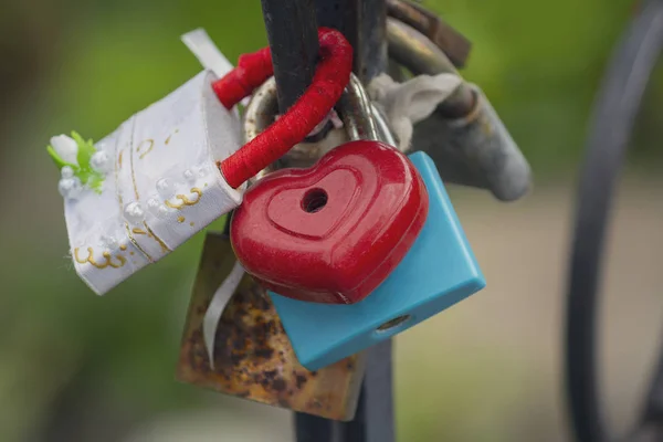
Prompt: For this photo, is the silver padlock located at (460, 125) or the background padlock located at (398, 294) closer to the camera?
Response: background padlock

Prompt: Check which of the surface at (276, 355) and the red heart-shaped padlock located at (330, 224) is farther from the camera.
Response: surface at (276, 355)

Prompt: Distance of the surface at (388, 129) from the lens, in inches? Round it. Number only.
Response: 12

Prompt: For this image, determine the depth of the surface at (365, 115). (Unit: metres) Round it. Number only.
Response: 0.28

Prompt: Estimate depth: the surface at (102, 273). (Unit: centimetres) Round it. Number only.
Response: 28

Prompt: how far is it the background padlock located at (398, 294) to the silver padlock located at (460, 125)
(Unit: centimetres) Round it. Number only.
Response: 7

